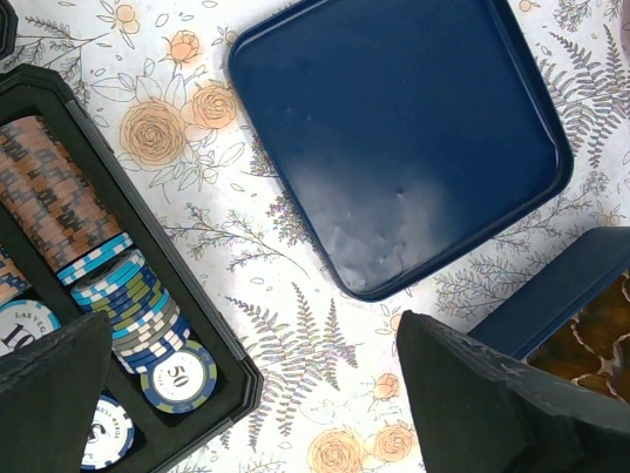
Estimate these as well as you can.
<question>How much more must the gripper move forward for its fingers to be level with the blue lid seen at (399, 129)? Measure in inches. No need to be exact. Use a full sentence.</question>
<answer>Ignoring sideways offset, the blue lid seen at (399, 129) is ahead of the fingertips along the approach axis by 8 inches.</answer>
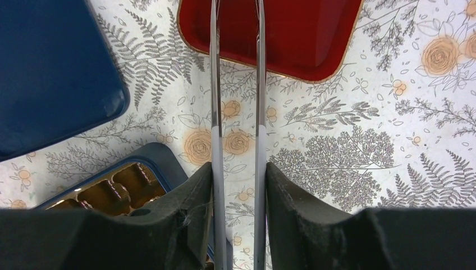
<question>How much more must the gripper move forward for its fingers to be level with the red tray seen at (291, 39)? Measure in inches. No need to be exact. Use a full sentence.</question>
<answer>Ignoring sideways offset, the red tray seen at (291, 39) is ahead of the fingertips along the approach axis by 6 inches.</answer>
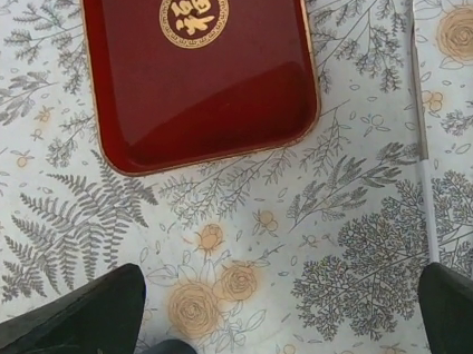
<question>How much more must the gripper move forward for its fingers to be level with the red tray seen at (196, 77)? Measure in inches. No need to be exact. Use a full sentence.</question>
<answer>Ignoring sideways offset, the red tray seen at (196, 77) is ahead of the fingertips along the approach axis by 9 inches.</answer>
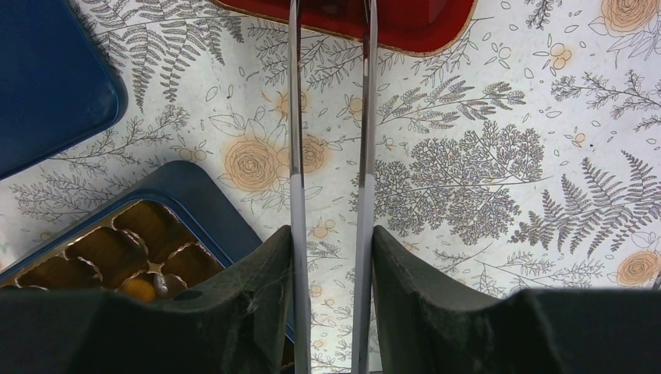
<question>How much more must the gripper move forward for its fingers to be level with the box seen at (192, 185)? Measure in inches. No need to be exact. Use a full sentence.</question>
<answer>Ignoring sideways offset, the box seen at (192, 185) is ahead of the fingertips along the approach axis by 3 inches.</answer>
